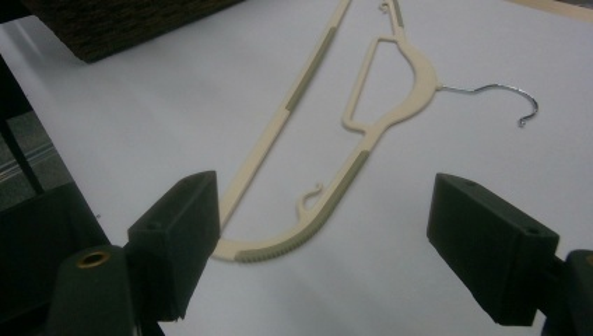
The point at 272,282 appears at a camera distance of 17.5 centimeters.
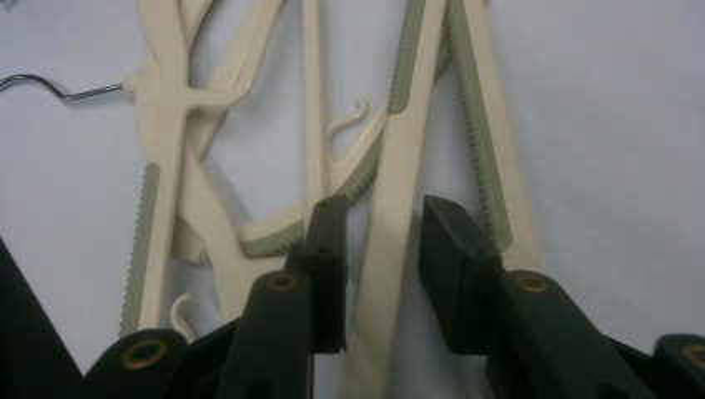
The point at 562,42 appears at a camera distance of 12.5 centimeters.
